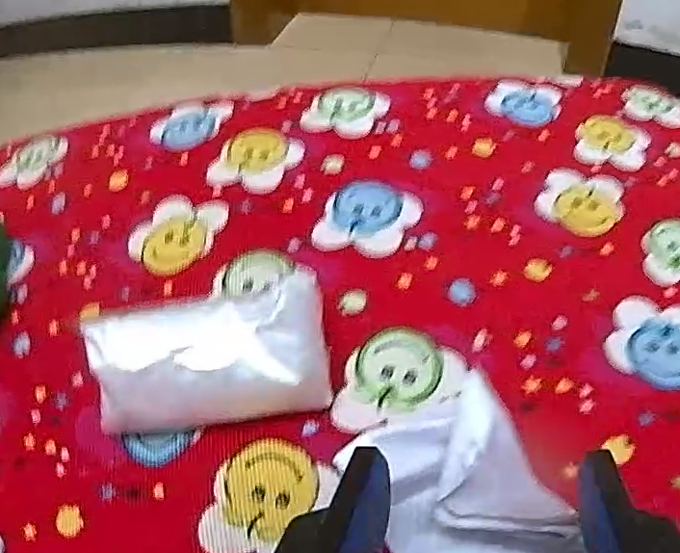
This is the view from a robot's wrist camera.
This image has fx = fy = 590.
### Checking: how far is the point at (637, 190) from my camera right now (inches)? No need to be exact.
Somewhere near 9 in.

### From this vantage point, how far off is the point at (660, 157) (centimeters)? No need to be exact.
Roughly 24 cm from the viewpoint.

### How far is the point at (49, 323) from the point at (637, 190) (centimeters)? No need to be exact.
Somewhere around 24 cm.

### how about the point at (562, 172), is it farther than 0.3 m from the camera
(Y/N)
N

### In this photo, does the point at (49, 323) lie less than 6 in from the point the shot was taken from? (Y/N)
N

